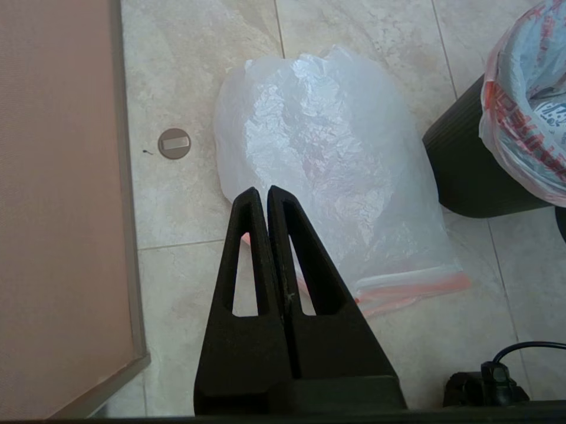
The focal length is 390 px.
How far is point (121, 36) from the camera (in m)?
0.733
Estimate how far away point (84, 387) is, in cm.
41.6
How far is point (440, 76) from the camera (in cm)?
74.2
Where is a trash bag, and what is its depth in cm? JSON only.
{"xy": [317, 137], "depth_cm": 53.9}
